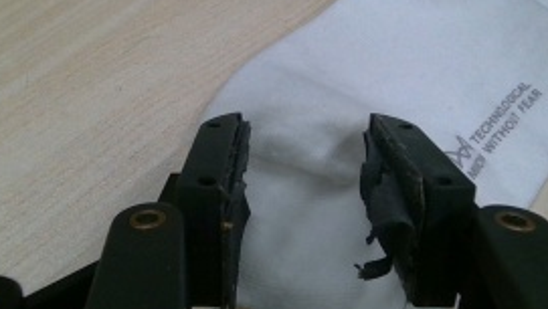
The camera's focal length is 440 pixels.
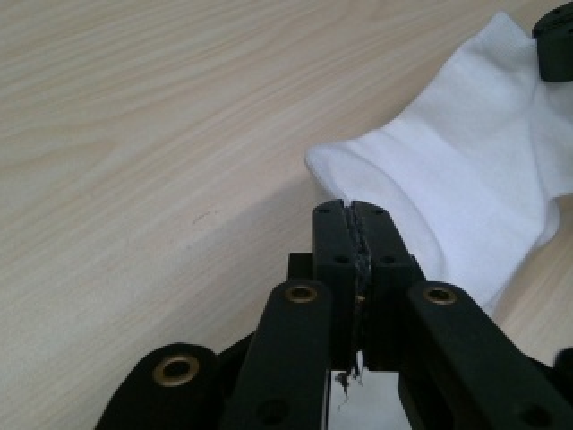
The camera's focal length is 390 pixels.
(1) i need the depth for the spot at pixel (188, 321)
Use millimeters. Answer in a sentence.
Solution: I'd estimate 154 mm.
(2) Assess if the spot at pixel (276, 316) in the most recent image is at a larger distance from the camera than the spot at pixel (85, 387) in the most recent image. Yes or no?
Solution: no
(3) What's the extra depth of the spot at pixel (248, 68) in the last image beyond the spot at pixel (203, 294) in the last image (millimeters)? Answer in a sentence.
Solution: Depth difference is 73 mm.
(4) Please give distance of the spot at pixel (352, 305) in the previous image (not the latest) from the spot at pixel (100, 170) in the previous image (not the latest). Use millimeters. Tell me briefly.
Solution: Straight line: 71 mm.
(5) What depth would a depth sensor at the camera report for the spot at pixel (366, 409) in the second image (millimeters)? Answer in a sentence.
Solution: It's 137 mm away.
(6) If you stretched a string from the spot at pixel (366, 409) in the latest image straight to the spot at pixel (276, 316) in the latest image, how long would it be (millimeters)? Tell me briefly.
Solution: approx 93 mm
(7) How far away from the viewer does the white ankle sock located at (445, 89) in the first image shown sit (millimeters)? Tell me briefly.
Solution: Depth: 134 mm.
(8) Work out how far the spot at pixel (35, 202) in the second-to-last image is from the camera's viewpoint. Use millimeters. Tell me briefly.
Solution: About 108 mm.
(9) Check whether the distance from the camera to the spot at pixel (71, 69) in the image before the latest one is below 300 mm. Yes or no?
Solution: yes
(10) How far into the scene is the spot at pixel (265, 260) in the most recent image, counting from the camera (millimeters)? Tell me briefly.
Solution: About 171 mm.
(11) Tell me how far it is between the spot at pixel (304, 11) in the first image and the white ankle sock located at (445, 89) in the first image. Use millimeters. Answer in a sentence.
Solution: My estimate is 51 mm.
